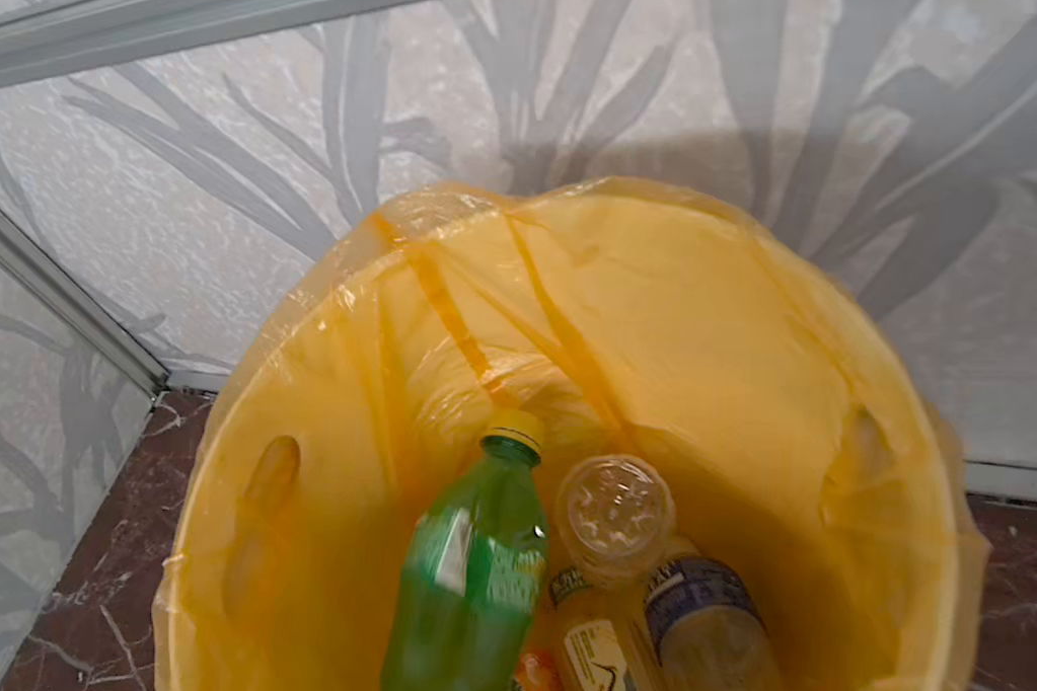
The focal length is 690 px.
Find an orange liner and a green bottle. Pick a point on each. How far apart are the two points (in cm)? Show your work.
Orange liner: pixel (692, 318), depth ≈ 30.0 cm
Green bottle: pixel (464, 612), depth ≈ 31.9 cm
Gap across the image ≈ 16.0 cm
Depth gap = 31.9 - 30.0 = 1.9 cm
Straight-line distance = √(gap across the image² + depth gap²) = √(16.0² + 1.9²) = 16.1 cm
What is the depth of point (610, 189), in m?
0.281
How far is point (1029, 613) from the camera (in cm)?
40.2
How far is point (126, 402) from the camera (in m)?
0.856
